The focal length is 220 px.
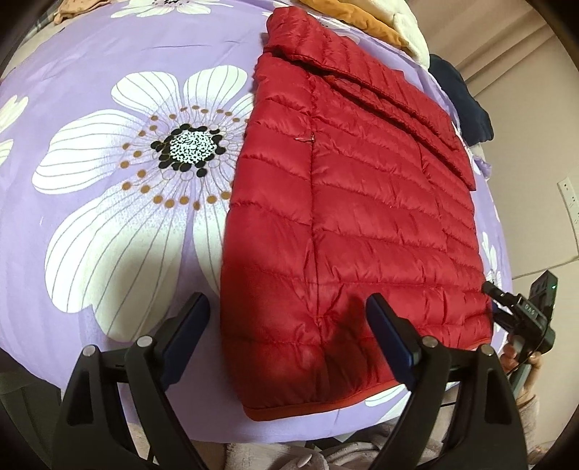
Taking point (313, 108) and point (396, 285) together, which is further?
point (313, 108)

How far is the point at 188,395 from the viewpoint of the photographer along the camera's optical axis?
9.3cm

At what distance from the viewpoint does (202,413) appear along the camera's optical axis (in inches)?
3.64

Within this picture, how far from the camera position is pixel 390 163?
0.189 m

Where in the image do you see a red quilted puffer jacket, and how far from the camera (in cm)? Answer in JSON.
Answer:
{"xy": [355, 202], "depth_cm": 15.9}

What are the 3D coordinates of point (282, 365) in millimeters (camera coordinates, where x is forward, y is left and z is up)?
(100, 3, -66)

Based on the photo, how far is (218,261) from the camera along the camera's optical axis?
0.126 meters

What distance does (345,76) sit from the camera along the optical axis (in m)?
0.200

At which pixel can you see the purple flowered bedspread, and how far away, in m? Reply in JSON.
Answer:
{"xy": [108, 151], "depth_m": 0.110}

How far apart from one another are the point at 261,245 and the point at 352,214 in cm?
7.2

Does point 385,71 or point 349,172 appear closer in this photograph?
point 349,172

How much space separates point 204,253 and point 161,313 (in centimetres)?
4.4

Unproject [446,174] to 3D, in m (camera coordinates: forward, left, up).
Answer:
(0.263, -0.239, 0.094)

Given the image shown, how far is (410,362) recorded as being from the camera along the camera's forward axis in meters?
0.063

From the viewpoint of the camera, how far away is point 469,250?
24.3 cm

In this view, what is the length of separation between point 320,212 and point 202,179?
0.270ft

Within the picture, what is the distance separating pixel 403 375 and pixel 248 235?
10.2cm

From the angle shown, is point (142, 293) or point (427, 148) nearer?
point (142, 293)

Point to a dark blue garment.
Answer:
[459, 105]

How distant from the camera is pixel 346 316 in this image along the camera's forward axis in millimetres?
124
